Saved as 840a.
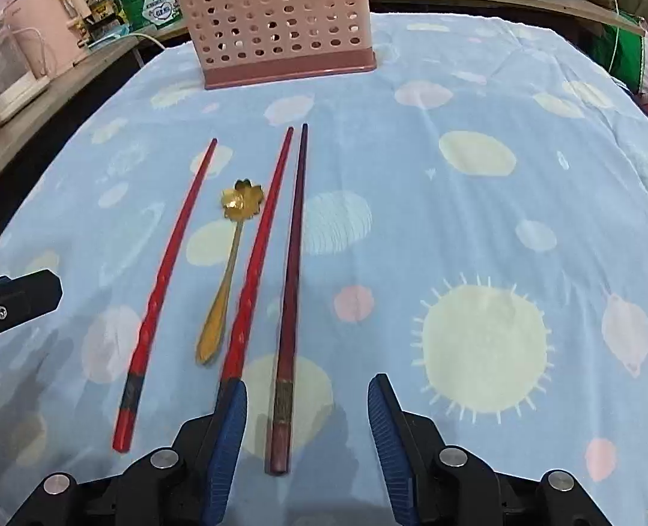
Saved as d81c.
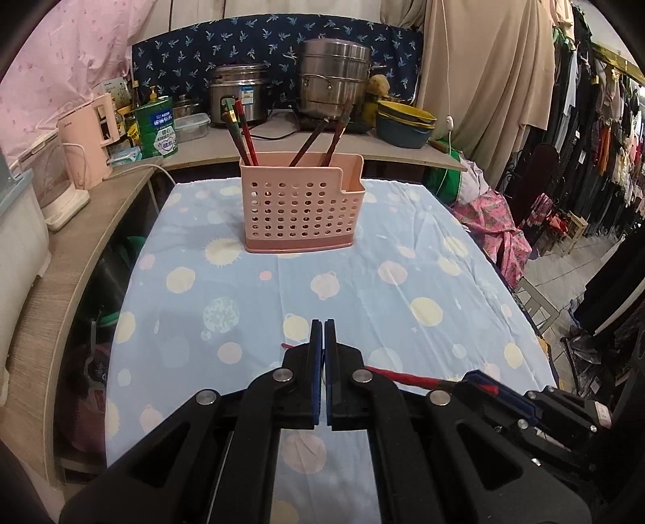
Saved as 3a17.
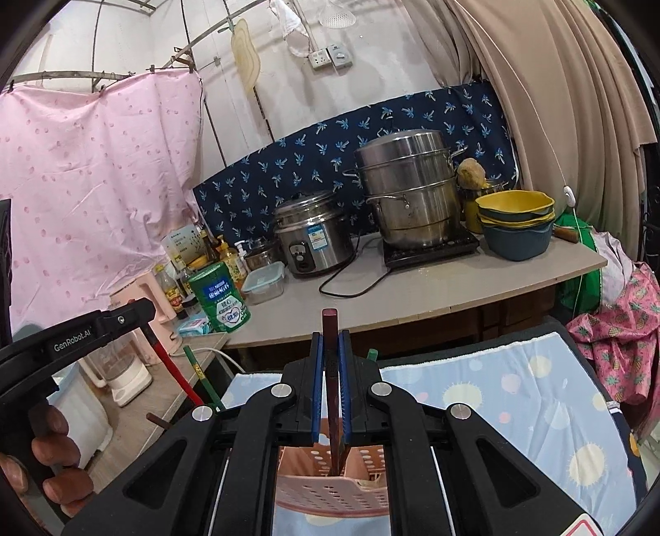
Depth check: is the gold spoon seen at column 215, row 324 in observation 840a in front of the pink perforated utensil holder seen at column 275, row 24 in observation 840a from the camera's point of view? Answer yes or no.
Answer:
Yes
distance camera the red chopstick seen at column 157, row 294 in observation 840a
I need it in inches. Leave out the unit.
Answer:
7.6
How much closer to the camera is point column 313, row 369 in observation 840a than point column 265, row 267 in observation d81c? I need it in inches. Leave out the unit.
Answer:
8.4
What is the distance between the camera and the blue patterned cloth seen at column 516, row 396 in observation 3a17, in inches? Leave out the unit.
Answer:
10.6
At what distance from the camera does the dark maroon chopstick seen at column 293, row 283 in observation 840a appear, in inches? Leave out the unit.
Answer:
7.2
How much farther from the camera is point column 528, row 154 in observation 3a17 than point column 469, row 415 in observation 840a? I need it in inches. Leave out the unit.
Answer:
20.7
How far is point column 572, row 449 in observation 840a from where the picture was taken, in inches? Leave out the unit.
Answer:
4.5
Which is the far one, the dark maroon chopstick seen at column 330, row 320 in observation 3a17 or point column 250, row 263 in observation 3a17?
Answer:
point column 250, row 263 in observation 3a17
